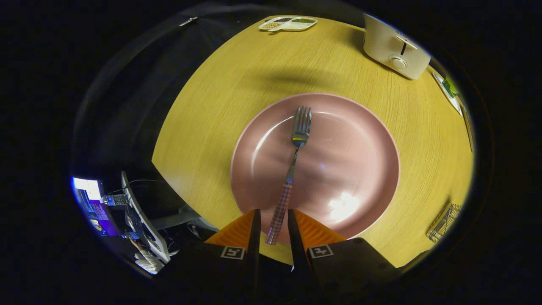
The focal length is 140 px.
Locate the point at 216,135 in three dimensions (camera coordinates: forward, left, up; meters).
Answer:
(0.225, 0.101, 0.045)

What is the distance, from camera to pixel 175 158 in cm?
25.4

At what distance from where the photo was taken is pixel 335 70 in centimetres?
17.7

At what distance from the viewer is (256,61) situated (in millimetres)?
224

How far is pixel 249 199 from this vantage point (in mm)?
177

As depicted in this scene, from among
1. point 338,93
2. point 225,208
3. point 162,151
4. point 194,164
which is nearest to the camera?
point 338,93

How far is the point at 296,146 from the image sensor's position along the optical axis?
6.89 inches

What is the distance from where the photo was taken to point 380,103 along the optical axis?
0.502 feet

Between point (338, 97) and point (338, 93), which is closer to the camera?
point (338, 97)

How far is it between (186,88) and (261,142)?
1.012 ft

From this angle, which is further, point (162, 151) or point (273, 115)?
point (162, 151)

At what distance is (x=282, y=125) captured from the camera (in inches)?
7.18

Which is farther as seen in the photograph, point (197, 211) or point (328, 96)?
point (197, 211)

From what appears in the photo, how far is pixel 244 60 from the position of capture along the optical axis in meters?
0.234

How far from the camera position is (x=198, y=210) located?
226 mm

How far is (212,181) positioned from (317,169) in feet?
0.560

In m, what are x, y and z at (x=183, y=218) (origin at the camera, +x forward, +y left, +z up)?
(0.767, 0.671, -0.511)

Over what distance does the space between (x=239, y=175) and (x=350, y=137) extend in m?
0.155

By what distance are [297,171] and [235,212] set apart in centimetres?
12.7

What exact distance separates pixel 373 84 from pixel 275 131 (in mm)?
197

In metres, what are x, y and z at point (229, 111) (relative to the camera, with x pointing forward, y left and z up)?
(0.223, 0.080, 0.096)

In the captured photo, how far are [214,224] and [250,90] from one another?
289 millimetres

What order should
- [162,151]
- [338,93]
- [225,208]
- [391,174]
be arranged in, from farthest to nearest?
[162,151]
[225,208]
[338,93]
[391,174]
